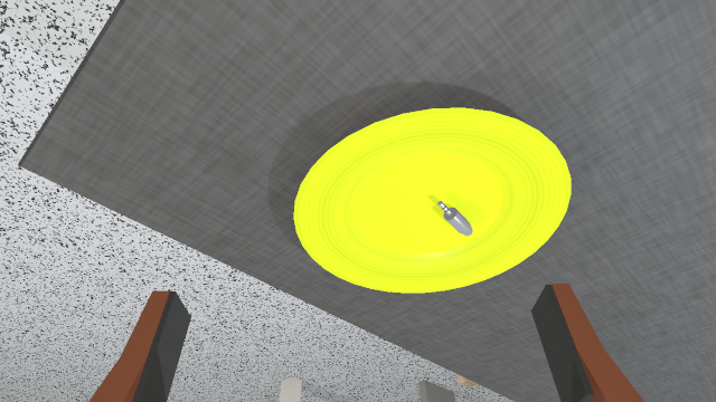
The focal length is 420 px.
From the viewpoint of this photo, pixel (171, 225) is 0.297 meters away.
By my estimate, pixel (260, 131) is 0.240 meters from the camera.
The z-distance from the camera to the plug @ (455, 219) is 0.278 meters.
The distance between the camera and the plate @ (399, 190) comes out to 0.271 meters.
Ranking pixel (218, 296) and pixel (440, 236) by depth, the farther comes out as pixel (218, 296).
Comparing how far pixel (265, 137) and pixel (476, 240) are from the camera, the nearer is pixel (265, 137).
